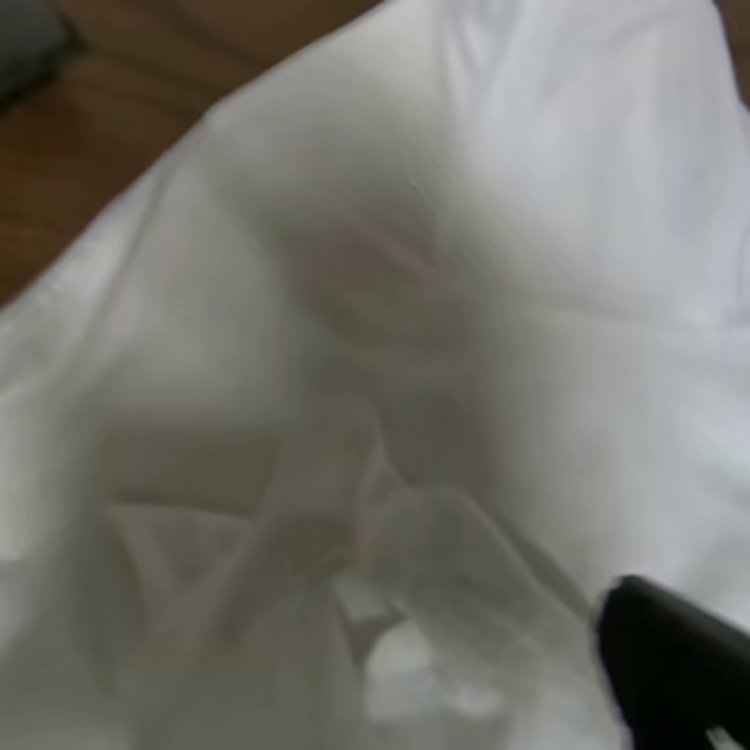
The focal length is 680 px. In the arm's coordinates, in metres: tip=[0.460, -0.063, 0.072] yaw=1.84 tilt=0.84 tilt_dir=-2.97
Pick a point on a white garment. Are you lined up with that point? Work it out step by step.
White garment: pixel (467, 236)
Spot straight below the gripper: (251, 627)
Gap right in the picture ≈ 0.064 m
Gap up in the picture ≈ 0.117 m
Picture right, in the arm's axes = (cos(yaw), sin(yaw)) = (cos(1.84), sin(1.84)) = (-0.266, 0.964)
Picture up, in the arm's axes = (-sin(yaw), cos(yaw)) = (-0.964, -0.266)
Move = gap right × picture right + gap up × picture up = 0.064 × (-0.266, 0.964) + 0.117 × (-0.964, -0.266) = (-0.130, 0.031) m
New position = tip + move = (0.460, -0.063) + (-0.130, 0.031) = (0.330, -0.032) m
Distance to move = √((-0.130)² + 0.031²) = 0.134 m
Lined up (within 0.02 m)? 0.134 ≥ 0.02, so no
